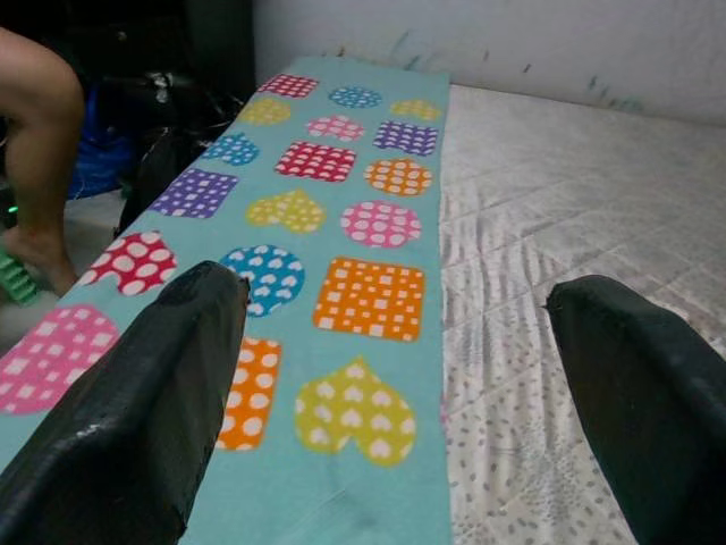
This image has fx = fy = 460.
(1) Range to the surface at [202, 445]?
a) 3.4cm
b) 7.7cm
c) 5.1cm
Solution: b
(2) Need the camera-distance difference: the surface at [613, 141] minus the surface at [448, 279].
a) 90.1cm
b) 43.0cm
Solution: b
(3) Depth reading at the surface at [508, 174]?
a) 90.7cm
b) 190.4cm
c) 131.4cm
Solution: a
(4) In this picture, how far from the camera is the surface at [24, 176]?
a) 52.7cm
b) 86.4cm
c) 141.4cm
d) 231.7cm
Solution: b
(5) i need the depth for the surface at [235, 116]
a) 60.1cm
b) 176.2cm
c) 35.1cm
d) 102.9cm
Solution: d
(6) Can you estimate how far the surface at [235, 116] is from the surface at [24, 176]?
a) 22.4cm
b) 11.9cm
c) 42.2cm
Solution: c
